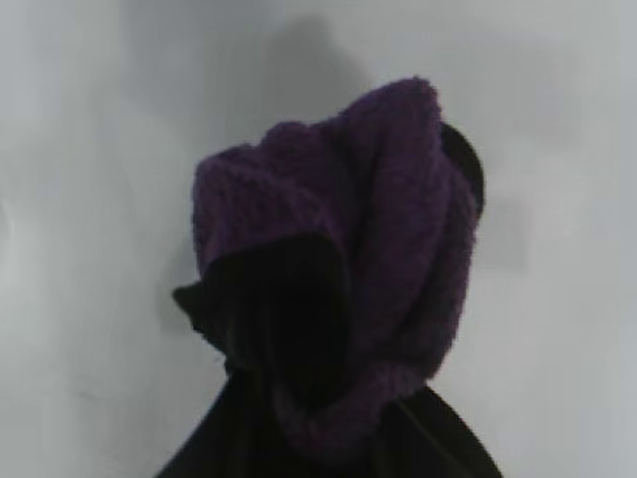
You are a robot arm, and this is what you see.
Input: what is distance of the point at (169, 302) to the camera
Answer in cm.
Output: 23.5 centimeters.
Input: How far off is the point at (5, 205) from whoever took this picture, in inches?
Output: 9.9 inches.
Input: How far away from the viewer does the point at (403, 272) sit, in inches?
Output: 4.4 inches.
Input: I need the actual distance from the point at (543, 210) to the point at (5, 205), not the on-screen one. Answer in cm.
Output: 19.2 centimeters.
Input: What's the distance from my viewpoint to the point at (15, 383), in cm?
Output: 25.1 centimeters.
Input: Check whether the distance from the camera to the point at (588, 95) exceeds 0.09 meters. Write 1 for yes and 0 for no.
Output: 1
